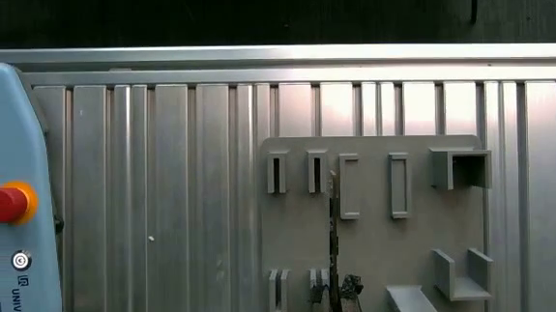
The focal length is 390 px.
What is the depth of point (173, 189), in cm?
36.3
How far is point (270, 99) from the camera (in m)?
0.367
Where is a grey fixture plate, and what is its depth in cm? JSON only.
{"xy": [372, 242], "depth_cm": 35.6}
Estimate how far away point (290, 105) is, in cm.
36.4
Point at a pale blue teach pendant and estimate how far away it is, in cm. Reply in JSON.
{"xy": [19, 224], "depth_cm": 32.3}
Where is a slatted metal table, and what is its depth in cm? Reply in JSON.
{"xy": [175, 195], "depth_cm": 36.3}
